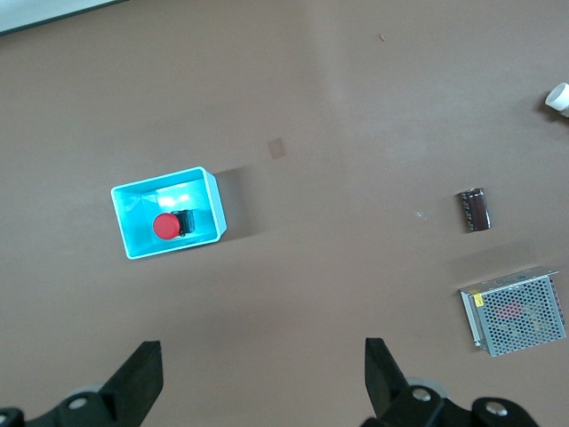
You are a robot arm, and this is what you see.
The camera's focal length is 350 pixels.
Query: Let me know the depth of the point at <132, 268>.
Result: Somewhere near 57.8 centimetres.
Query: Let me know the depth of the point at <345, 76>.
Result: Somewhere near 52.8 centimetres.
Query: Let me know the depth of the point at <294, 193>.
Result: Somewhere near 54.8 centimetres.
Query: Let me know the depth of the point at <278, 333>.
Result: Somewhere near 56.7 centimetres.
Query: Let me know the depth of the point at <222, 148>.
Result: Somewhere near 55.1 centimetres.
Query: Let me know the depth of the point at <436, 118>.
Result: Somewhere near 52.3 centimetres.
